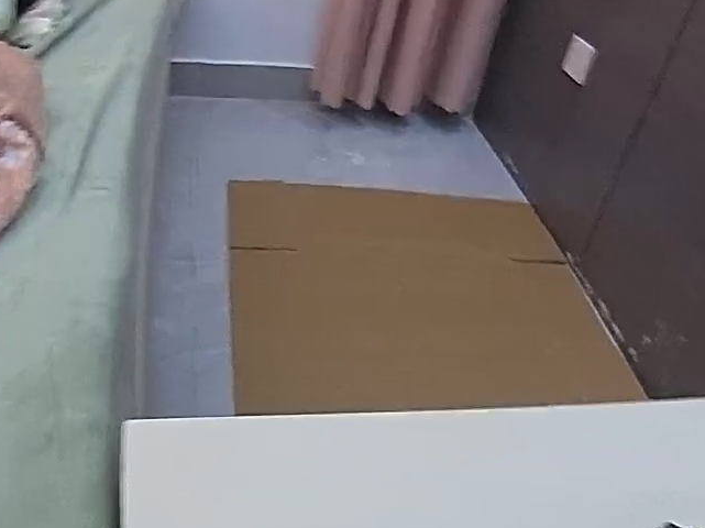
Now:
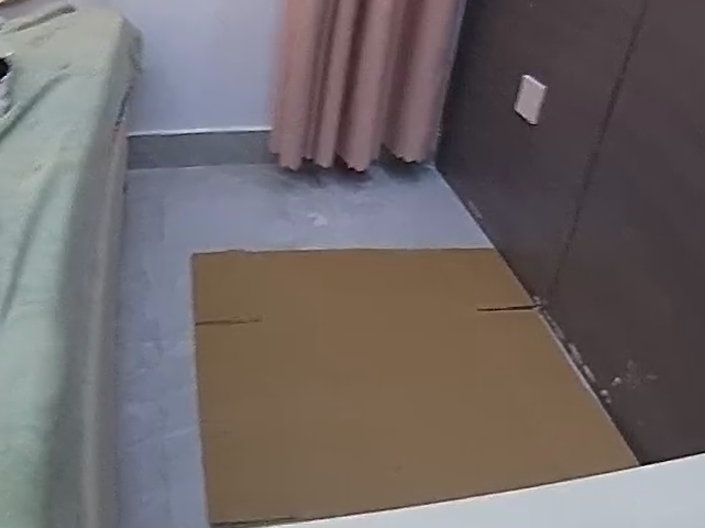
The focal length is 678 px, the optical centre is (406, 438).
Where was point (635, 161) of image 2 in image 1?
[682, 128]
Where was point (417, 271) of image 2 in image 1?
[452, 217]
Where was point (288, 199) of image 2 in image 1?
[327, 137]
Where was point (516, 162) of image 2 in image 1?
[559, 120]
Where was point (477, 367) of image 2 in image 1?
[509, 315]
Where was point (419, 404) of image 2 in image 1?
[451, 344]
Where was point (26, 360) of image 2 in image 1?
[95, 241]
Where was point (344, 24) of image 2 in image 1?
out of view
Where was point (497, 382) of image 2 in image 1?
[528, 331]
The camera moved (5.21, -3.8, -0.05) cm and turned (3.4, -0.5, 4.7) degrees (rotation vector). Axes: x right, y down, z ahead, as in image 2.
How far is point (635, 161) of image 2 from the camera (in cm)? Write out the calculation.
In image 1: (682, 128)
Lens distortion: too large to triangulate
Estimated depth ≈ 101.3 cm
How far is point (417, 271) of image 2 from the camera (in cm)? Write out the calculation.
In image 1: (452, 217)
Lens distortion: too large to triangulate
Estimated depth ≈ 141.0 cm
